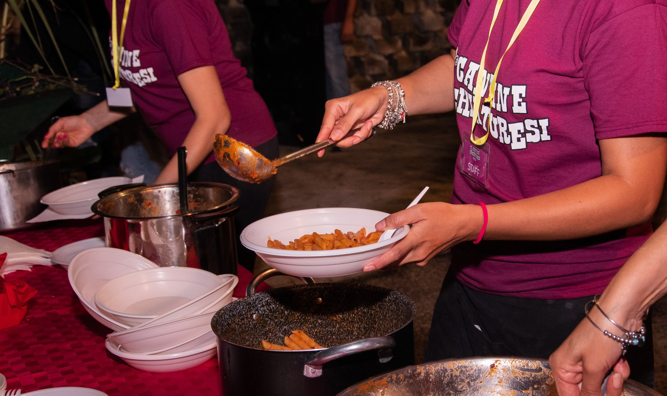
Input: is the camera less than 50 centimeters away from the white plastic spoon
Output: no
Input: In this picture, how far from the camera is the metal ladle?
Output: 114.6 centimeters
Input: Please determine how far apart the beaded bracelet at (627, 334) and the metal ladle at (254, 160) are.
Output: 53.1 centimeters
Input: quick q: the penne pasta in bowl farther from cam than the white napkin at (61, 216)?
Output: no
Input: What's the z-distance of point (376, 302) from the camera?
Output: 110.2 centimeters
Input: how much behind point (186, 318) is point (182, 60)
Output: 42.2 centimeters
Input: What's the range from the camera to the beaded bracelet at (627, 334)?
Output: 83.0 centimeters
